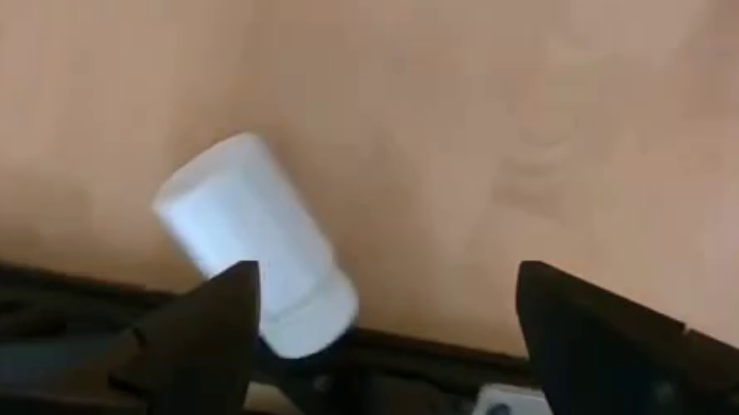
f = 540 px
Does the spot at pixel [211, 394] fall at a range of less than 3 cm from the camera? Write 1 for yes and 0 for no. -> 0
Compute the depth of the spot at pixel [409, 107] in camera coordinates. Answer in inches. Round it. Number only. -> 7
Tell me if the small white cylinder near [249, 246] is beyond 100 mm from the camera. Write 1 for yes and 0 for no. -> 1
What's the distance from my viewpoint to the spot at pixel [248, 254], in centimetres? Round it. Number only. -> 17
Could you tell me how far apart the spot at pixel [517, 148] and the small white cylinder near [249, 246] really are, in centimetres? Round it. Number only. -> 10
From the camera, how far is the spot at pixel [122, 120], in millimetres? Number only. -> 180
